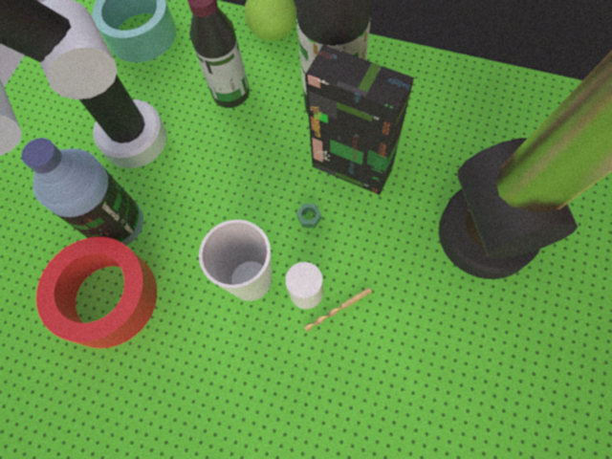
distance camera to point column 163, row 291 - 57 cm
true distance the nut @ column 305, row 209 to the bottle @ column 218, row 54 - 20 cm
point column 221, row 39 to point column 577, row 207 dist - 45 cm
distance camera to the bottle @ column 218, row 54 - 56 cm
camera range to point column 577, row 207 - 58 cm
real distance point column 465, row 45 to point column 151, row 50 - 64 cm
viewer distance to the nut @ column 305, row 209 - 59 cm
